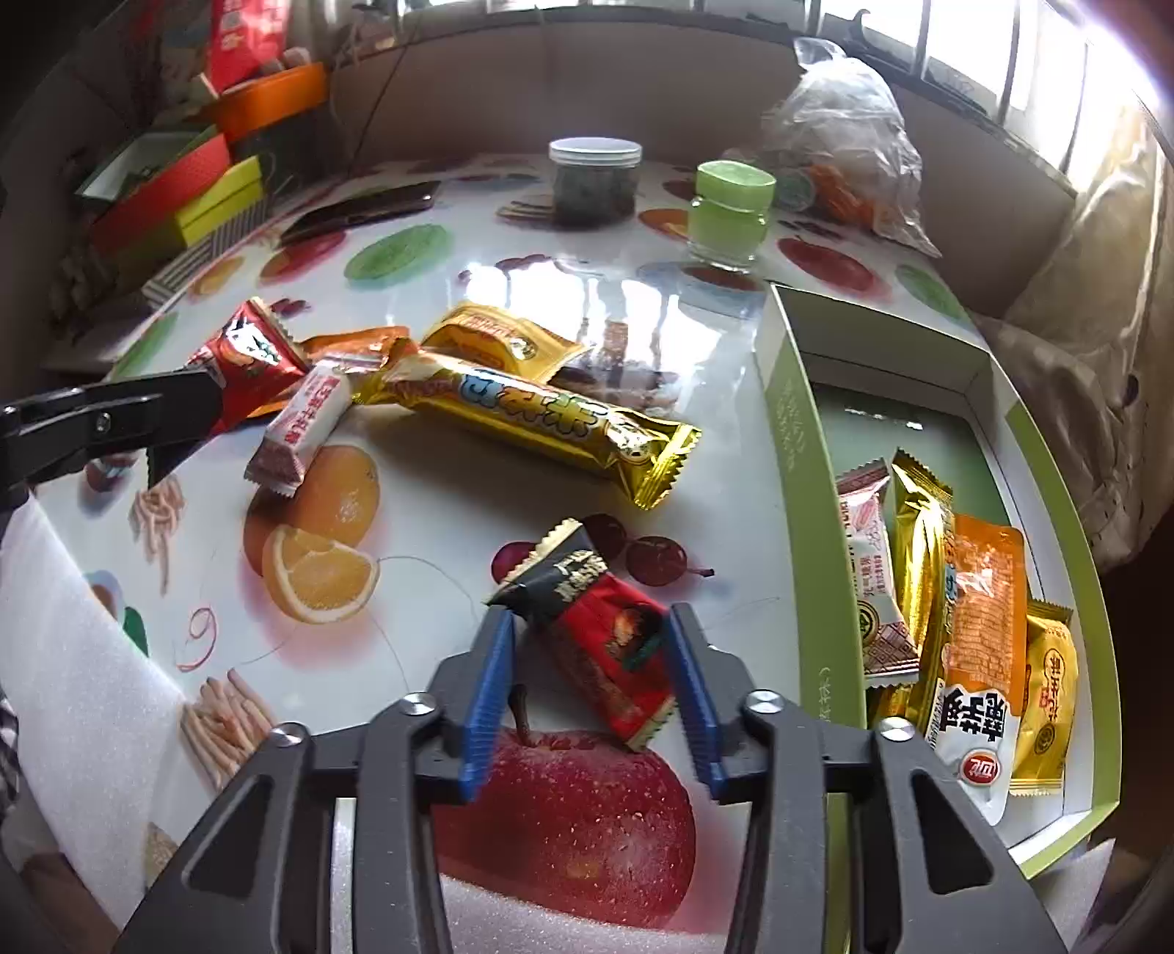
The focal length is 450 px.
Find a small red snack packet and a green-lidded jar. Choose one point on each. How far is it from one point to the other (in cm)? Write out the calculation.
Small red snack packet: at (601, 627), depth ≈ 11.5 cm
Green-lidded jar: at (727, 223), depth ≈ 23.9 cm
Difference across the image ≈ 22.7 cm
Depth difference = 23.9 − 11.5 = 12.4 cm
Distance = √(difference across the image² + depth difference²) = √(22.7² + 12.4²) = 25.9 cm
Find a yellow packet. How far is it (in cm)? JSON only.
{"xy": [486, 336], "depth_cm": 17.9}
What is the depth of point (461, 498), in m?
0.156
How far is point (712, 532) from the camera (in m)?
0.149
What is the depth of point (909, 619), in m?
0.108
